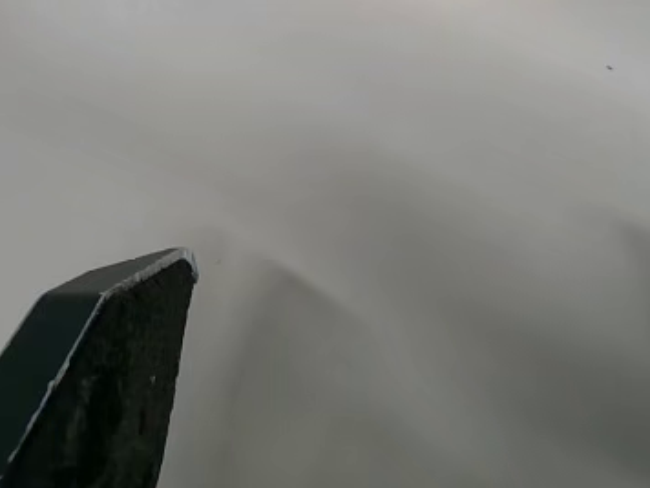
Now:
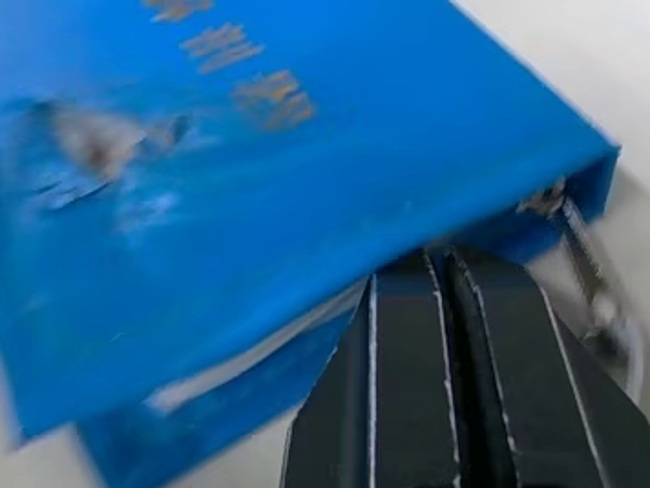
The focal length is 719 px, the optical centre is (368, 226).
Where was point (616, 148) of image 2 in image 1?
out of view
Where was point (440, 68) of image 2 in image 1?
out of view
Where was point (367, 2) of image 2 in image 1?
out of view
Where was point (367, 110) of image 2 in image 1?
out of view
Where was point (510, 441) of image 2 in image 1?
on the gripper
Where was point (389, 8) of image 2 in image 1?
out of view
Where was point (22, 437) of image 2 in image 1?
out of view
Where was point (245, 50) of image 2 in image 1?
out of view
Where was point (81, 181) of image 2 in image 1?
out of view
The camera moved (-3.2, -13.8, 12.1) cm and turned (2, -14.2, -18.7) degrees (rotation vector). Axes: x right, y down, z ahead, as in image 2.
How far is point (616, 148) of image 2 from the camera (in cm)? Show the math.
Same point in image 1: out of view, so can't triangulate
Estimated depth ≈ 10.5 cm
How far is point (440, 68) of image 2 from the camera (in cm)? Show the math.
Same point in image 1: out of view, so can't triangulate
Estimated depth ≈ 11.3 cm
